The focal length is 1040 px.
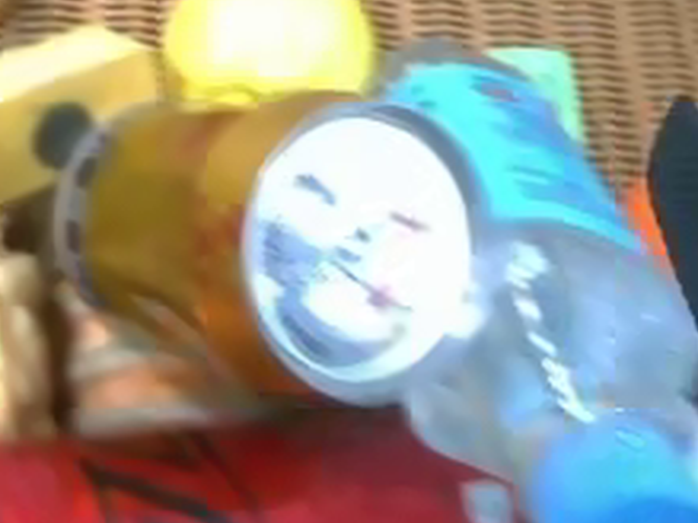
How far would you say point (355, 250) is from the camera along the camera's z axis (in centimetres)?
19.5

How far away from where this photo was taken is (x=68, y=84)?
10.40 inches

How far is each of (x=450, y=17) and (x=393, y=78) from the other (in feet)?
0.39

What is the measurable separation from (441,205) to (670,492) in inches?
2.67

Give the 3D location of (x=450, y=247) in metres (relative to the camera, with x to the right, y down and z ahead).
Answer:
(0.018, -0.003, 0.201)

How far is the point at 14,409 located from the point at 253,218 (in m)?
0.09

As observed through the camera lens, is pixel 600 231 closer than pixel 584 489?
No

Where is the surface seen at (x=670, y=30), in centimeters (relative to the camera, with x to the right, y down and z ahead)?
(13.0, -9.5, 43.9)

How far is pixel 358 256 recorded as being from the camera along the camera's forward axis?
19.6 cm

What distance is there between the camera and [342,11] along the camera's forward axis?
1.007 feet

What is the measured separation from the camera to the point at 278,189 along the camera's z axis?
0.19 meters

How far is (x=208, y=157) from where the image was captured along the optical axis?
0.21 m

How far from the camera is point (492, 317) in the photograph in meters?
0.22

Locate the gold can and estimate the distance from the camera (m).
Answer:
(301, 243), 0.193 m

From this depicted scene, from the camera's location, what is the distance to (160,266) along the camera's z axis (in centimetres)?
22.0

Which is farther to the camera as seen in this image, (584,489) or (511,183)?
(511,183)

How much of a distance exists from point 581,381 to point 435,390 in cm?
3.1
